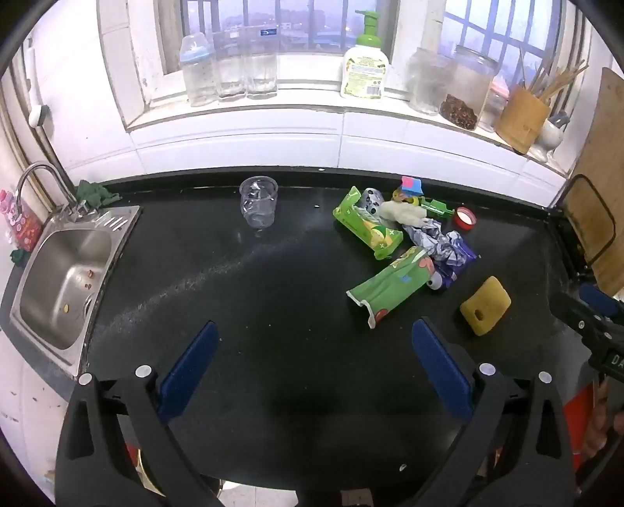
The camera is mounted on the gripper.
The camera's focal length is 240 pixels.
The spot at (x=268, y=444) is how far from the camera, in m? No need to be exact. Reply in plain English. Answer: The spot at (x=268, y=444) has a depth from the camera of 0.22 meters.
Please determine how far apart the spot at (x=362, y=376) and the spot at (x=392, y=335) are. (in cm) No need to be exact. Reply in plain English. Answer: The Euclidean distance from the spot at (x=362, y=376) to the spot at (x=392, y=335) measures 7 centimeters.
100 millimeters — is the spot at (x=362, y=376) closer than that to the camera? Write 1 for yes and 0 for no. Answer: 0
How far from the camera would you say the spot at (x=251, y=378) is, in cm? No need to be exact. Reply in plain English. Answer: From where the picture was taken, the spot at (x=251, y=378) is about 27 centimeters away.
